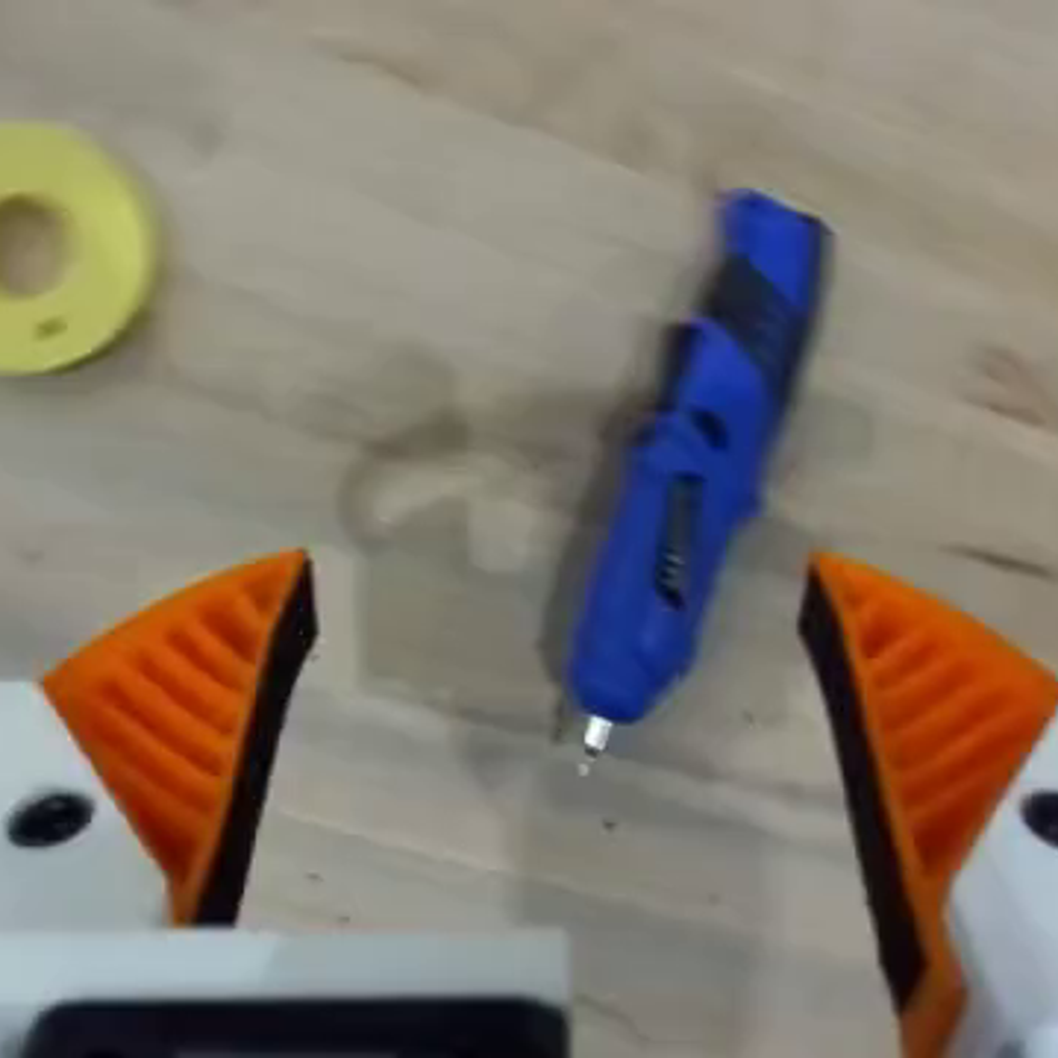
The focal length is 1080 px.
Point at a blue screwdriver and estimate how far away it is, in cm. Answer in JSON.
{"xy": [733, 354], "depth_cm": 39.2}
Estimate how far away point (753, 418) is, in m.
0.39
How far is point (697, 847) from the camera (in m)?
0.44
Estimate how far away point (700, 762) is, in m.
0.44
